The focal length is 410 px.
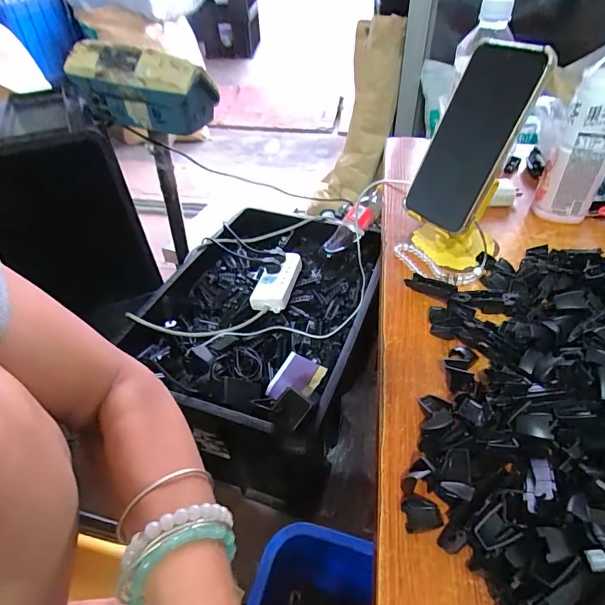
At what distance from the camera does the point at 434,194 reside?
0.43 m

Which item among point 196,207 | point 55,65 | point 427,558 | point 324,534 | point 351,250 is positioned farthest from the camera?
point 55,65

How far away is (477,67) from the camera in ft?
1.26

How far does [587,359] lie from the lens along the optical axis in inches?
10.87

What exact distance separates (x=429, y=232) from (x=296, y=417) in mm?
301

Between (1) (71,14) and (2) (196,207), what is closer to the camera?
(2) (196,207)

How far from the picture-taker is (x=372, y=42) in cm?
131.4

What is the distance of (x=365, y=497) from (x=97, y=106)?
94.8cm

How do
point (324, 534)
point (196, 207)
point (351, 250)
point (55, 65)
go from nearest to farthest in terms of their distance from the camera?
point (324, 534) → point (351, 250) → point (196, 207) → point (55, 65)

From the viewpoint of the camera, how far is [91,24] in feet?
6.50

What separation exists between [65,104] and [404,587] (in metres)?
0.99

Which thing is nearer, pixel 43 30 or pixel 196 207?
pixel 196 207

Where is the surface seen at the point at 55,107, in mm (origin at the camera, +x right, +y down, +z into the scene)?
(-487, -385, 847)

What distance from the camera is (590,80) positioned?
0.42 m

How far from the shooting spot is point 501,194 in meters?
0.52

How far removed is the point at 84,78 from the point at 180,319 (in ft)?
1.64

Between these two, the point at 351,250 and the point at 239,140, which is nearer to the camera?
the point at 351,250

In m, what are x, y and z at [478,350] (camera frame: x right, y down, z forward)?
(0.152, 0.041, 0.349)

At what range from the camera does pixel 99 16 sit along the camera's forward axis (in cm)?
196.1

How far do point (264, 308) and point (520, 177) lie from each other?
0.52 meters

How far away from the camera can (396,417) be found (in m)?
0.30

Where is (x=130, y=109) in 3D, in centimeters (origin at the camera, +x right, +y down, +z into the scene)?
(-33.7, -38.1, 83.7)

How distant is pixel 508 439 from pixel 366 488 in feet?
1.99
